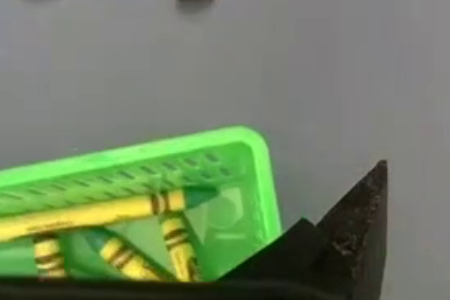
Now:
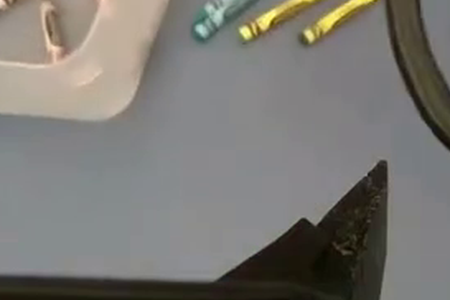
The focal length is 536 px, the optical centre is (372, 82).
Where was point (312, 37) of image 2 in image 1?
out of view
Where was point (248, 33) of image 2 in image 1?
out of view
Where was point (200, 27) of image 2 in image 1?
out of view
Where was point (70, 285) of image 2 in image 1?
on the gripper
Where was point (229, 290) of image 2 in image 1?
on the gripper
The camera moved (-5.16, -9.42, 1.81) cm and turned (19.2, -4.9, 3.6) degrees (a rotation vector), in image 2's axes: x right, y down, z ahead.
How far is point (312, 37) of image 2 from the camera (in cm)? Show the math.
Same point in image 1: out of view, so can't triangulate
Estimated depth ≈ 31.2 cm
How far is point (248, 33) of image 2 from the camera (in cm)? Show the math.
Same point in image 1: out of view, so can't triangulate
Estimated depth ≈ 31.3 cm
